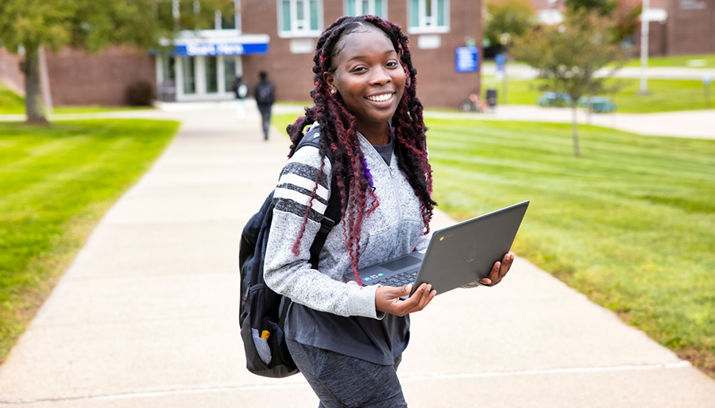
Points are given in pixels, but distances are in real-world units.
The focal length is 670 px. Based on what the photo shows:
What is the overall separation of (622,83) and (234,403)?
56.8ft

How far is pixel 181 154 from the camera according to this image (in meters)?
14.8

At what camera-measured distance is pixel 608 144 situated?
67.1 ft

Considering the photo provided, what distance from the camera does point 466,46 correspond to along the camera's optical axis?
36.7 metres

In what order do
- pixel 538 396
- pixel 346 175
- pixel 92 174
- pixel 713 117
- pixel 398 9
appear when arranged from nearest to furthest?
pixel 346 175 → pixel 538 396 → pixel 92 174 → pixel 713 117 → pixel 398 9

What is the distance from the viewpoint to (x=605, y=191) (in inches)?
396

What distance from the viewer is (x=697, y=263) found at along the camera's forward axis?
5766 millimetres

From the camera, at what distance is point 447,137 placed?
19.3 m

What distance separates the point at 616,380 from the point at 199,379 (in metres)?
2.38

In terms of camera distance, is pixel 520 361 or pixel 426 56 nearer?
pixel 520 361

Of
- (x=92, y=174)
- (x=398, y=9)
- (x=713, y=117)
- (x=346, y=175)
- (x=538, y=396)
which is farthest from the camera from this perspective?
(x=398, y=9)

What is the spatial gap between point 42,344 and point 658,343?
3.98 m

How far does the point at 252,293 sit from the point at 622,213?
6.79 meters

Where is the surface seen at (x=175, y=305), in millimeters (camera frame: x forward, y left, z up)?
(5164, 1397, -776)

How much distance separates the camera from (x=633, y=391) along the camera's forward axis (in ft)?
12.0

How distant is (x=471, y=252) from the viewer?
1.97m

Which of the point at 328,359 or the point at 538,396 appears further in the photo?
the point at 538,396

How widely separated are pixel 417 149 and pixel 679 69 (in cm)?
6008

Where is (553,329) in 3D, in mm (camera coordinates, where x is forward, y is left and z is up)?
(4574, -1329, -855)

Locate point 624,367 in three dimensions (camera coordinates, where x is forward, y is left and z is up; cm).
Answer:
(396, -156, -96)

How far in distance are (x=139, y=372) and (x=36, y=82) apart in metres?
19.8

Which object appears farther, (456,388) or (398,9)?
(398,9)

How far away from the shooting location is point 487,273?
85.0 inches
